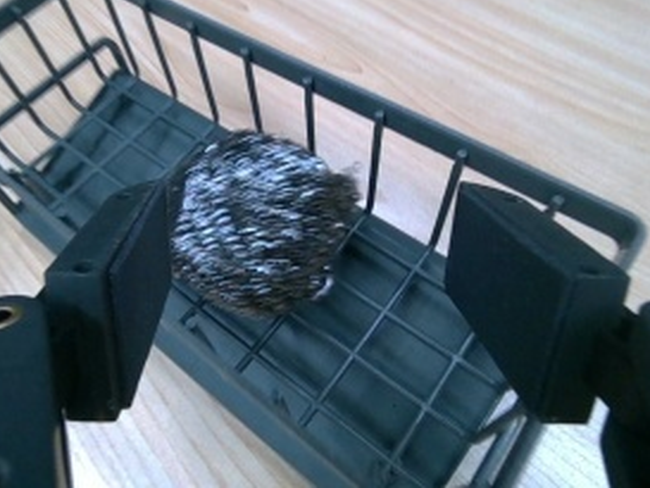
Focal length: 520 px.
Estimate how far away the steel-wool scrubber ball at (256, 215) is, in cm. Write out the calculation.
True size ≈ 5.5 cm
Opposite edges: (226, 308), (282, 139)
Apparent size = √((282 - 226)² + (308 - 139)²) = 178 px
Distance from the camera = focal length · true size / apparent size = 520 · 5.5 / 178 = 16.1 cm
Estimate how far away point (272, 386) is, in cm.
19.1
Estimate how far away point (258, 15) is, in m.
0.347
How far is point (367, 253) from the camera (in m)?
0.202
